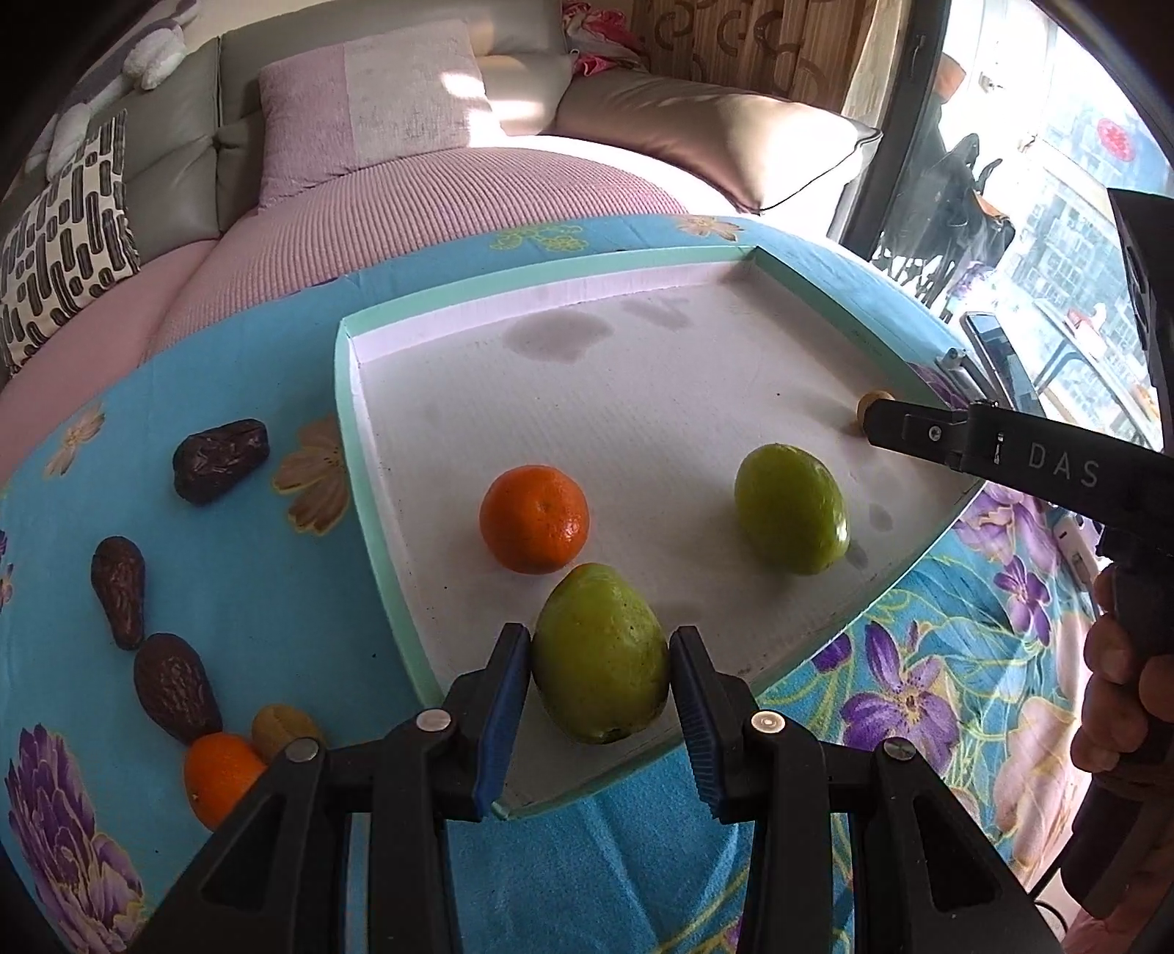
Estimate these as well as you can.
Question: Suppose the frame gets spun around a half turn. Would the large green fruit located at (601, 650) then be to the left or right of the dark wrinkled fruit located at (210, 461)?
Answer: Left.

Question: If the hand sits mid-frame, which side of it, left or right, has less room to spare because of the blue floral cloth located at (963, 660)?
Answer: Right.

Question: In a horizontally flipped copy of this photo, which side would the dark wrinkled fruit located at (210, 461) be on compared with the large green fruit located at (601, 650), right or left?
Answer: Right.

